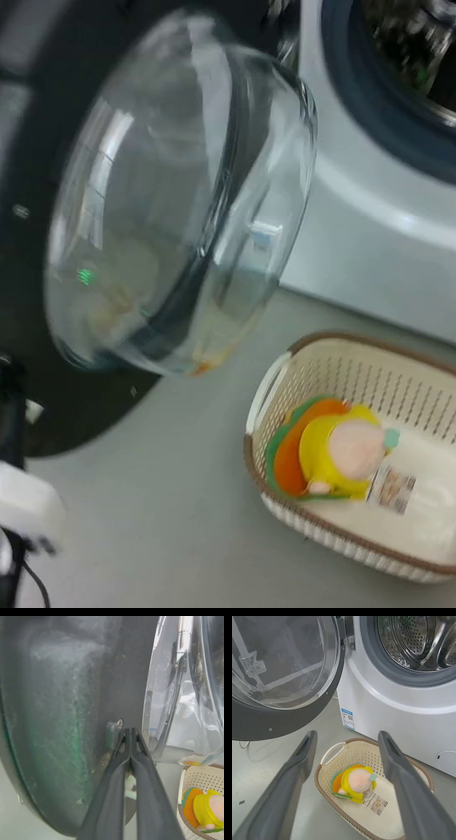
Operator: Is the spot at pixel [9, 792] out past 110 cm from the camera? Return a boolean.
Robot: False
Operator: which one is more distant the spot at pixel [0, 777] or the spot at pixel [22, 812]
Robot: spot at pixel [0, 777]
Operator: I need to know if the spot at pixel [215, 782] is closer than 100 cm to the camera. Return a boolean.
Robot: True
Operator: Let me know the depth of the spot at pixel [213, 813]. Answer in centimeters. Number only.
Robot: 37.5
